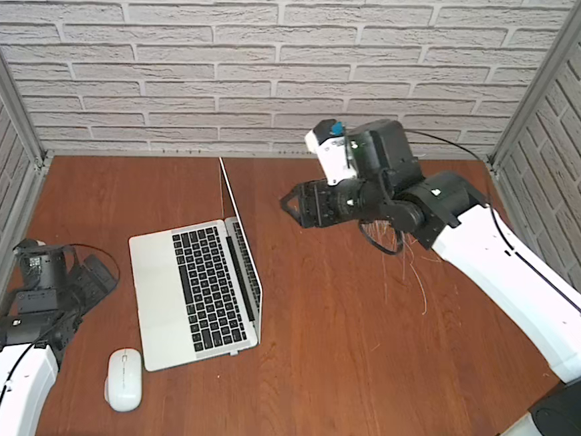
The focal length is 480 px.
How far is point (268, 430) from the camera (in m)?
0.825
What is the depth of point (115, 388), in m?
0.841
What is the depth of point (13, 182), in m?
1.165
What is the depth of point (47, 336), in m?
0.557
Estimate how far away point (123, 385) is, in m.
0.841
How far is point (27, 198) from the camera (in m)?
1.196
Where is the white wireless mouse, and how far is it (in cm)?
(123, 384), 84.2 cm
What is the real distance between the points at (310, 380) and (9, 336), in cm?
53.5
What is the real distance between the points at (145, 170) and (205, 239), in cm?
27.3
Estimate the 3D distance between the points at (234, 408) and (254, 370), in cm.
7.5
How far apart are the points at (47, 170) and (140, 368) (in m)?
0.594
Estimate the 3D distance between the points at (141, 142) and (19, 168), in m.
0.306
